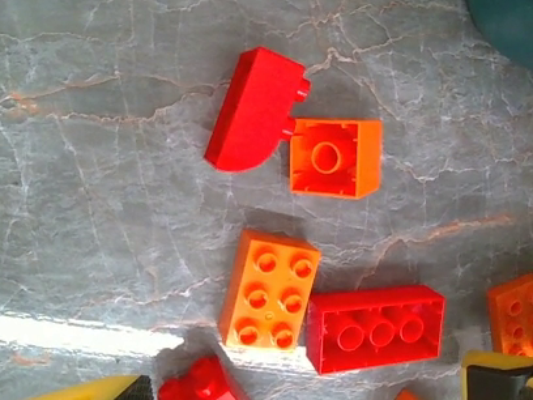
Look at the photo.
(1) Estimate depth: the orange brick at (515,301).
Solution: 271 mm
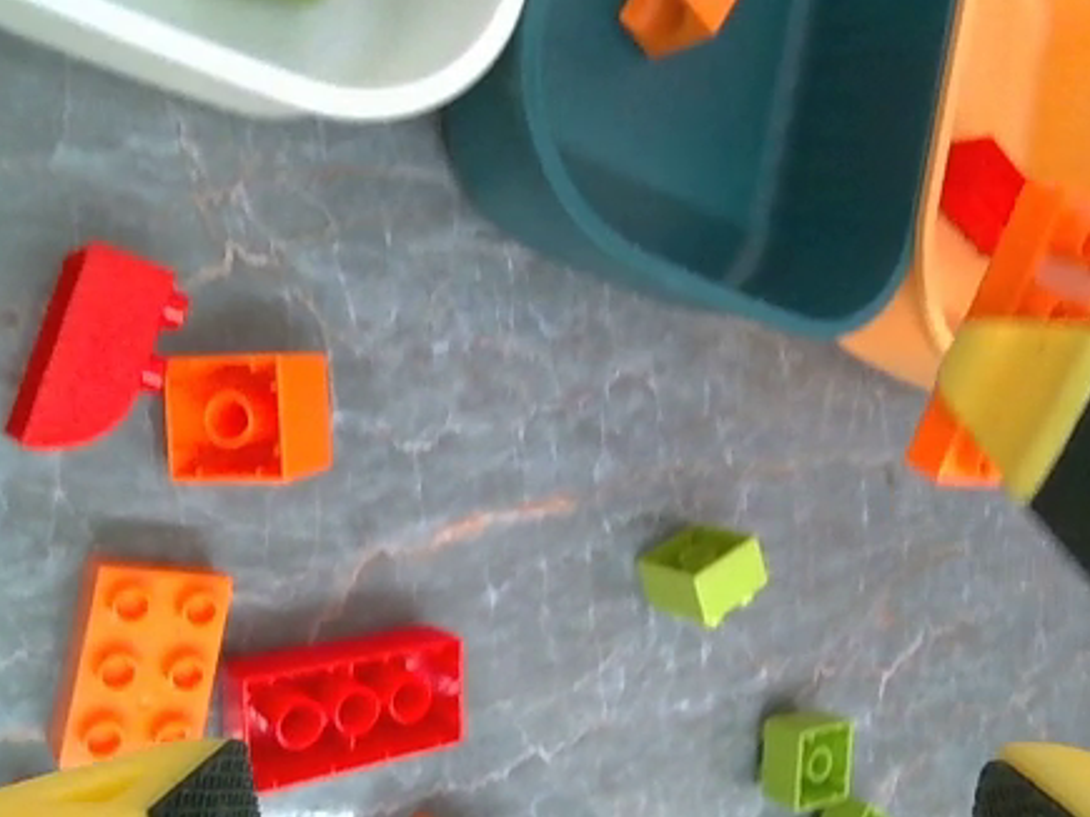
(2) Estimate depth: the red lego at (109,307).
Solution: 217 mm
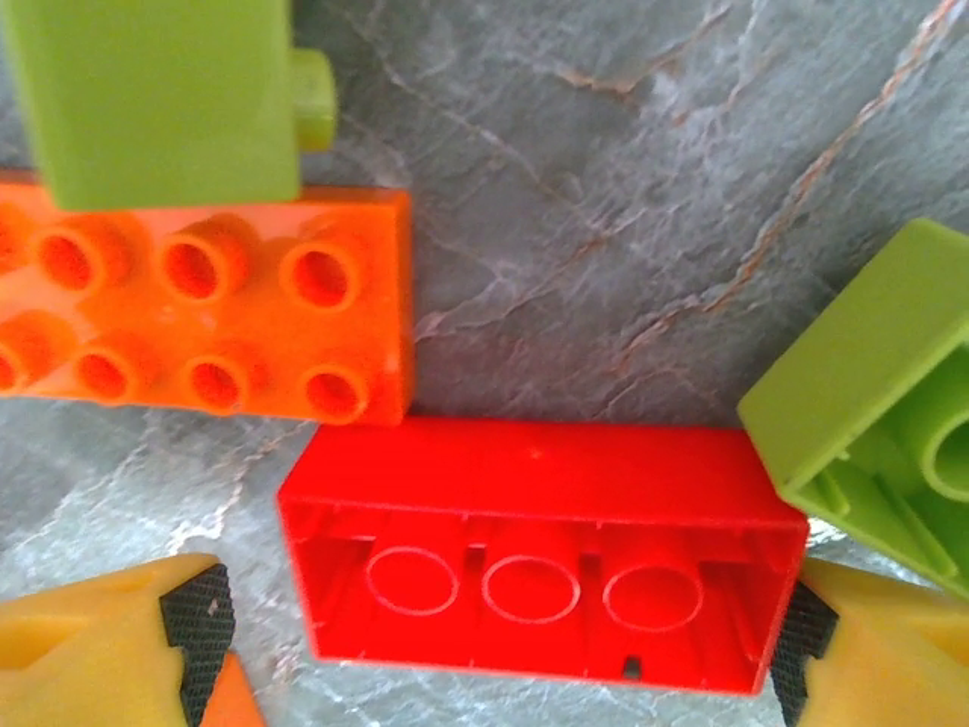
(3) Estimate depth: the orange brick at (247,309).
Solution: 78 mm
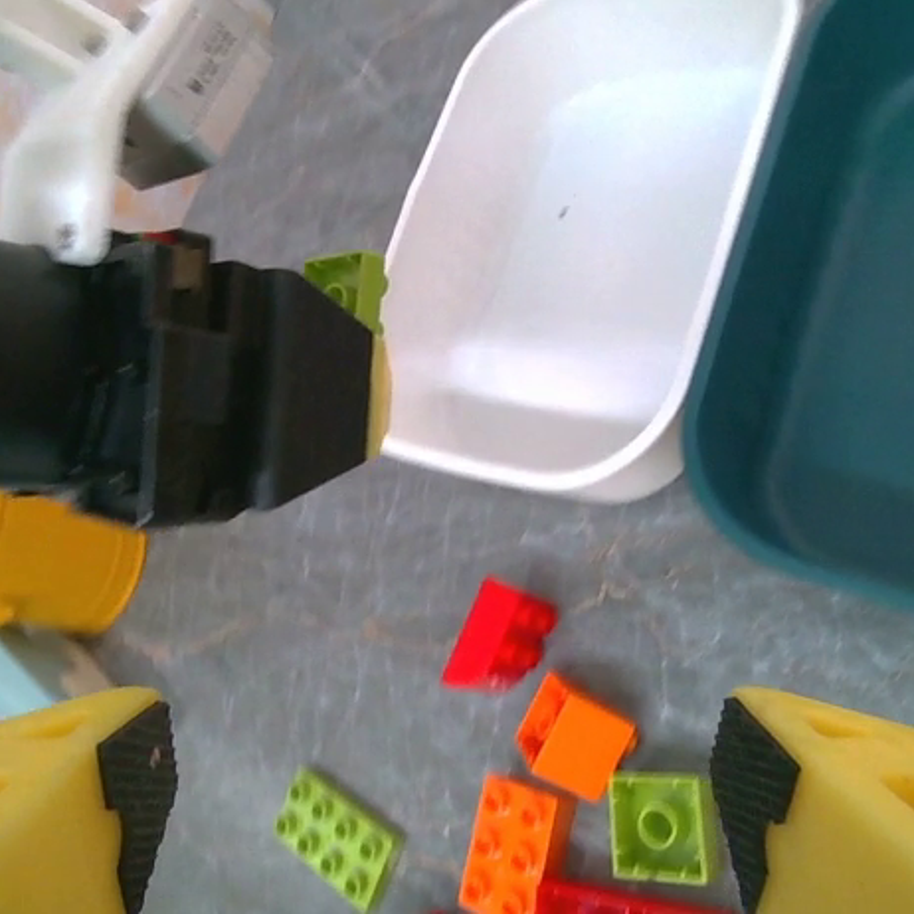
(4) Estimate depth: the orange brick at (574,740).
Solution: 282 mm
